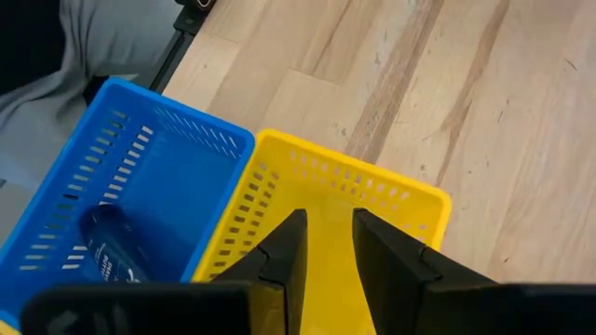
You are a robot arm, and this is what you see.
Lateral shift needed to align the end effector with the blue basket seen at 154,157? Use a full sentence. The left/right gap between the gripper fingers and the blue basket seen at 154,157 measures 12.6 cm left.
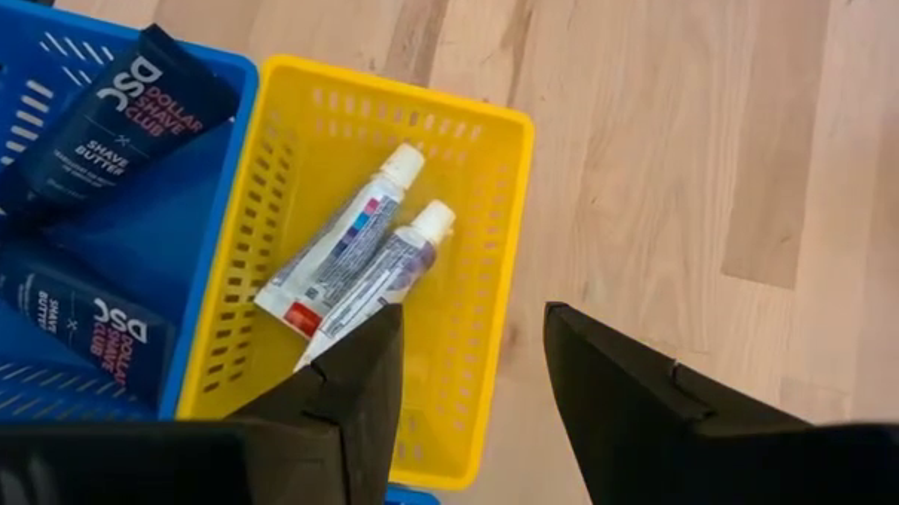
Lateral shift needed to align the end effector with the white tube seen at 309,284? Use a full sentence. The left/right gap between the gripper fingers and the white tube seen at 309,284 measures 6.4 cm left.
